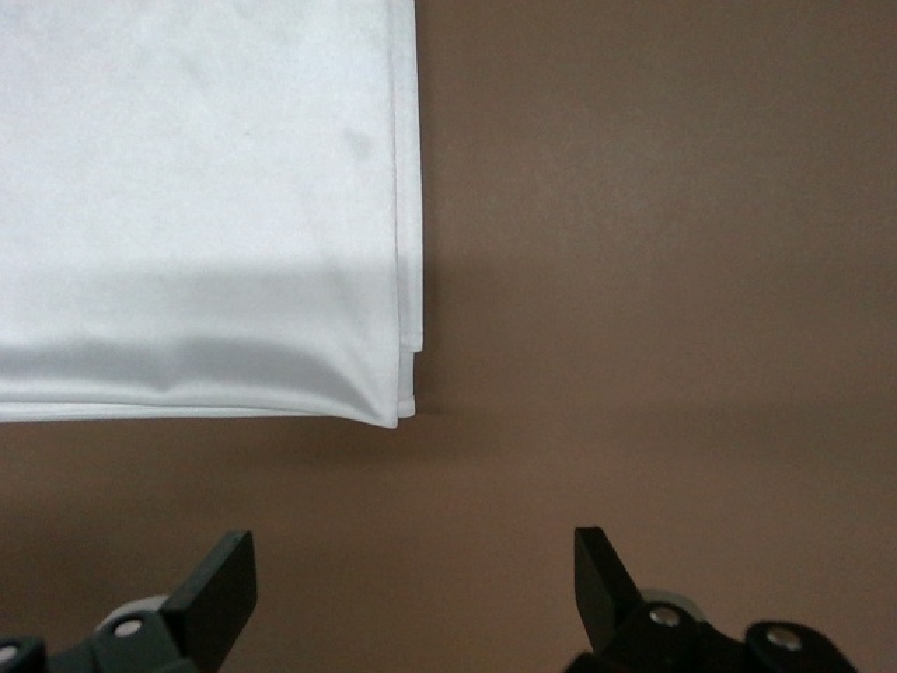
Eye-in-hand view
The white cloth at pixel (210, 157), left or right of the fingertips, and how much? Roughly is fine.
Left by 12 cm.

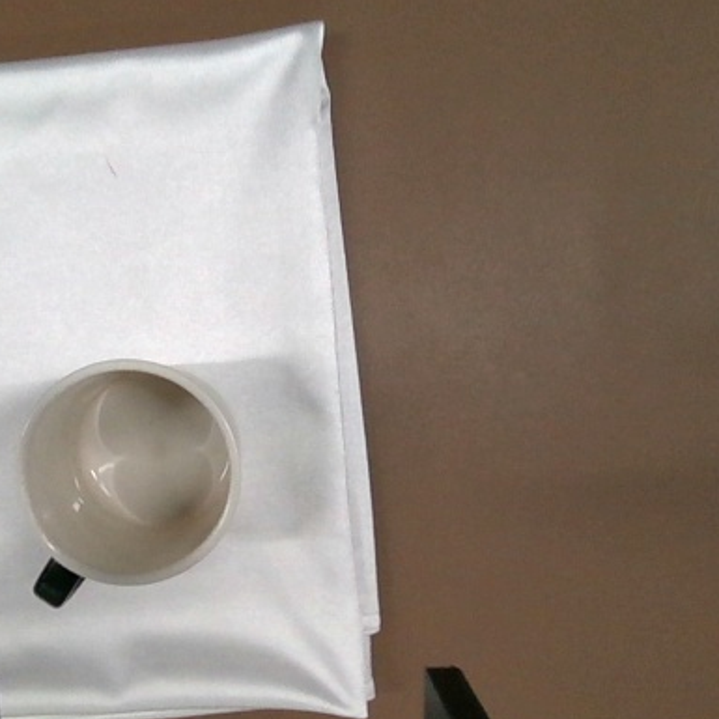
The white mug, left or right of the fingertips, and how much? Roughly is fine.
Left by 6 cm.

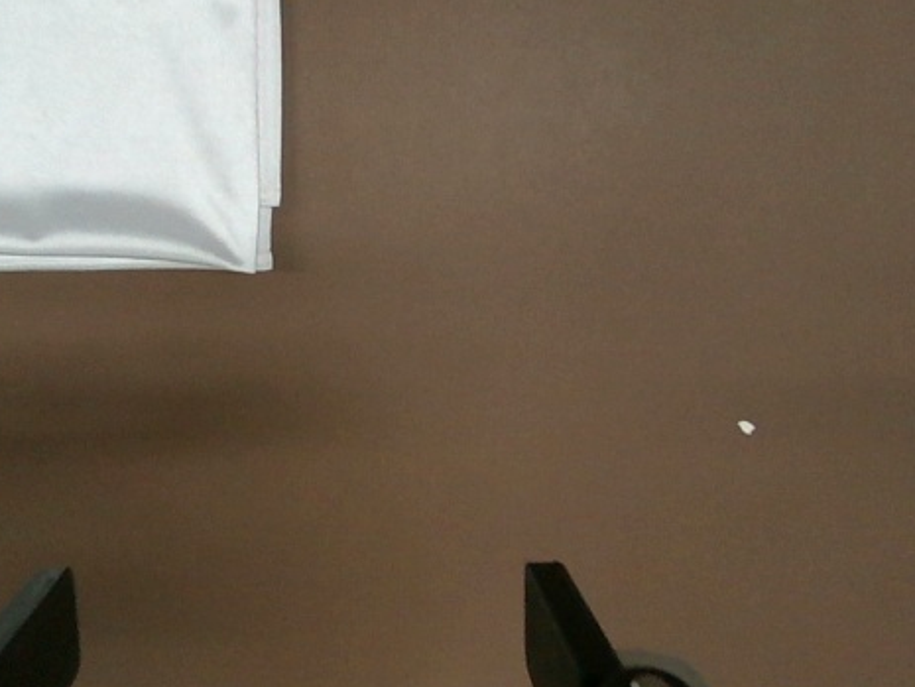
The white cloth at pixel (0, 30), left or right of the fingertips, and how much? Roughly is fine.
Left by 19 cm.

